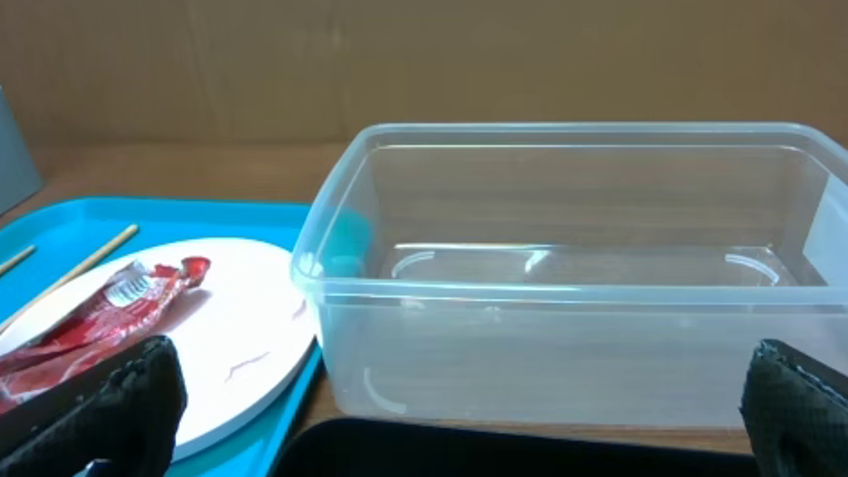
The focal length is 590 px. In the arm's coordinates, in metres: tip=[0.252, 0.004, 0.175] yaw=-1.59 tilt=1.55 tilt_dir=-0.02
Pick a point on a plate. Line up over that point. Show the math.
Plate: pixel (250, 338)
Spot straight below the gripper: below the picture
Gap right in the picture ≈ -0.131 m
Gap up in the picture ≈ 0.199 m
Picture right, in the arm's axes = (cos(yaw), sin(yaw)) = (cos(-1.59), sin(-1.59)) = (-0.019, -1.000)
Picture up, in the arm's axes = (-sin(yaw), cos(yaw)) = (1.000, -0.019)
Move = gap right × picture right + gap up × picture up = -0.131 × (-0.019, -1.000) + 0.199 × (1.000, -0.019) = (0.201, 0.127) m
New position = tip + move = (0.252, 0.004) + (0.201, 0.127) = (0.453, 0.131) m
Distance to move = √(0.201² + 0.127²) = 0.238 m
Already lined up (within 0.02 m)? 0.238 ≥ 0.02, so no
